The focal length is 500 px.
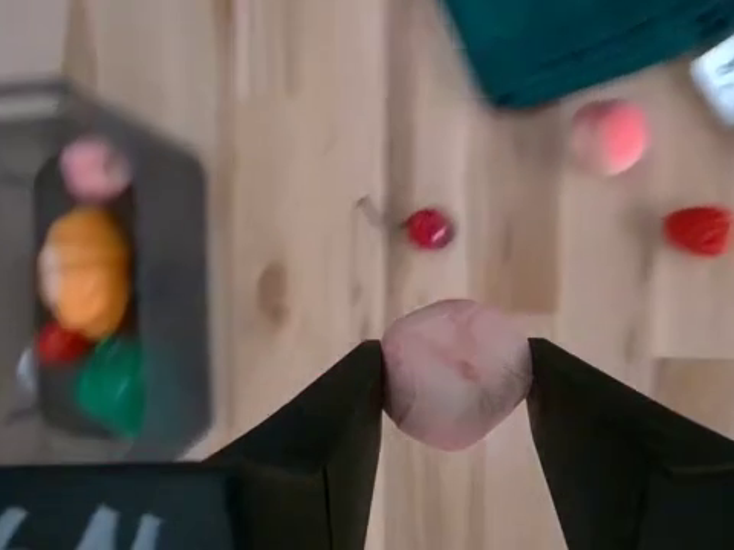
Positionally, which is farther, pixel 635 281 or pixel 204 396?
pixel 204 396

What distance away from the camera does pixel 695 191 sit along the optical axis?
21.4 cm

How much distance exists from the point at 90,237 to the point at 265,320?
10.6 cm

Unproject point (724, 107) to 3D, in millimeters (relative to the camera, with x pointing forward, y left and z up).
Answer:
(205, -159, 75)

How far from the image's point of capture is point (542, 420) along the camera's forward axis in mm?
90

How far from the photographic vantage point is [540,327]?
23.7cm

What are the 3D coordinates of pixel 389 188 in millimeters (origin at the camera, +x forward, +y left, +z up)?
(260, -12, 45)

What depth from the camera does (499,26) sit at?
0.231 meters

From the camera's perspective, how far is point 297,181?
10.90 inches

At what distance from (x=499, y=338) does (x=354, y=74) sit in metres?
0.209

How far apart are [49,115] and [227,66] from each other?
92 millimetres

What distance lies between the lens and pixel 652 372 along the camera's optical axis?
22.1cm

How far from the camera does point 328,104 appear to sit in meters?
0.270

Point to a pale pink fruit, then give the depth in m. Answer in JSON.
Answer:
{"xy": [454, 370], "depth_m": 0.093}

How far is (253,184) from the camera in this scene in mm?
285

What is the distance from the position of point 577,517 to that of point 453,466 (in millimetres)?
187

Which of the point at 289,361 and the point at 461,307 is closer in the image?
the point at 461,307

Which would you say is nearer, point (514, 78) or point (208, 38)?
point (514, 78)
